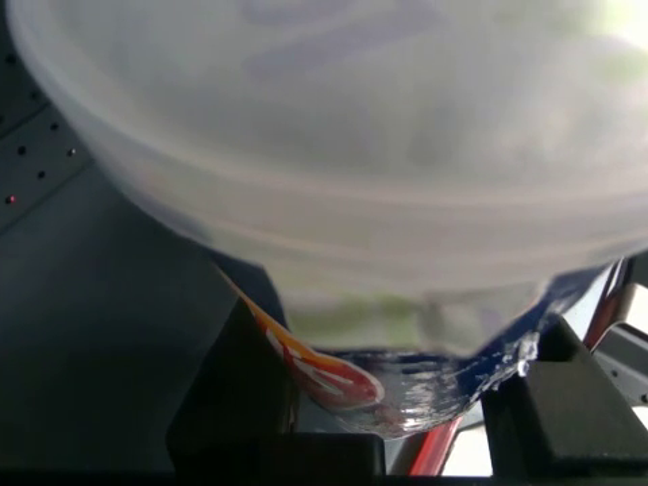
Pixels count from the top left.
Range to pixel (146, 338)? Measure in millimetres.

approximately 269 millimetres

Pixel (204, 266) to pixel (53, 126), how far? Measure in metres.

approximately 0.13 metres

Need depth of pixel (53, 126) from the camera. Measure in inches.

approximately 12 inches

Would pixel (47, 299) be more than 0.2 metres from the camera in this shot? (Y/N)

Y

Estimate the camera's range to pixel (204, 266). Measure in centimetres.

approximately 30 centimetres

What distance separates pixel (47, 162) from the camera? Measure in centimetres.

approximately 30 centimetres

